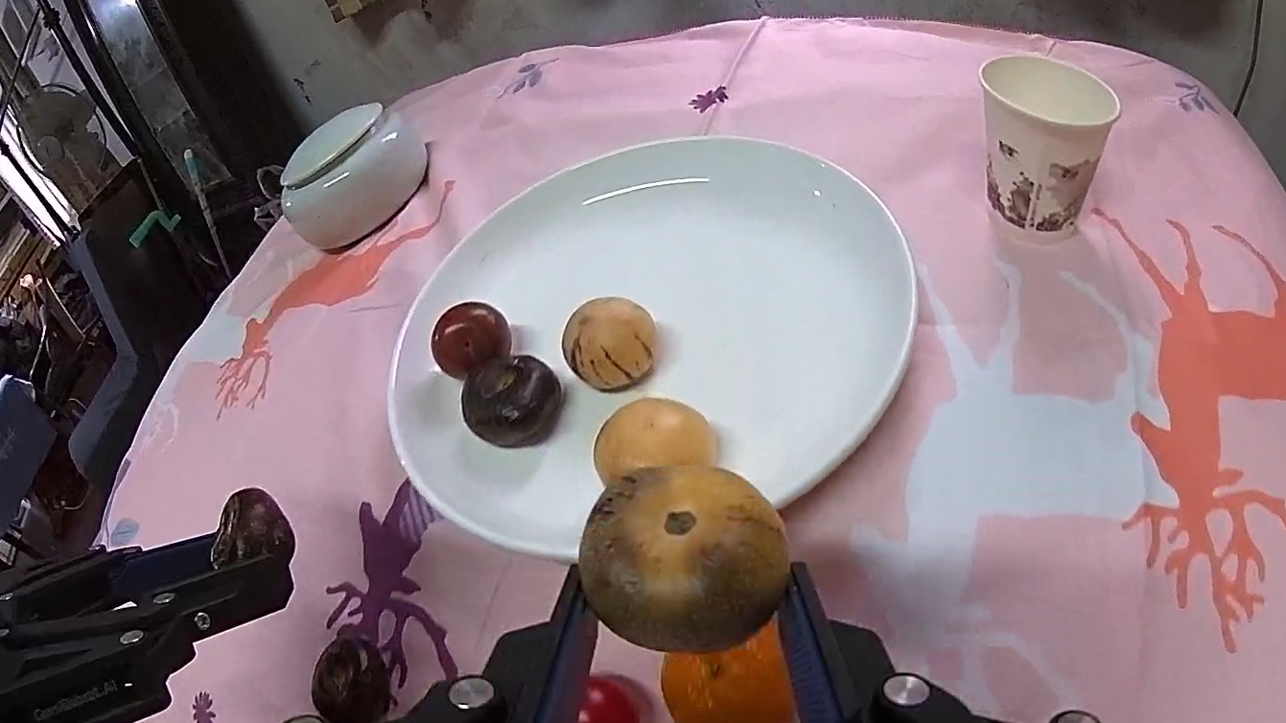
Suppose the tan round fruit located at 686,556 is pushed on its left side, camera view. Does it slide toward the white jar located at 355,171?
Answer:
no
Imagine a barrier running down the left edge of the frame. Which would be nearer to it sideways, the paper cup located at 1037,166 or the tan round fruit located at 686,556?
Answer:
the tan round fruit
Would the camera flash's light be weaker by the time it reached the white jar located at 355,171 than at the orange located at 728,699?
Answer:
yes
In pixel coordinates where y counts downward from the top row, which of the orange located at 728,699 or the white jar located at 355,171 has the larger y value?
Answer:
the orange
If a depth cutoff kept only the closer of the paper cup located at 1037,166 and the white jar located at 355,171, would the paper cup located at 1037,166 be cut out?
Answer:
no
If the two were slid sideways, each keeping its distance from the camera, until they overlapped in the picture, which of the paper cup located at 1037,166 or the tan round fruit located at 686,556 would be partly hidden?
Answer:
the paper cup
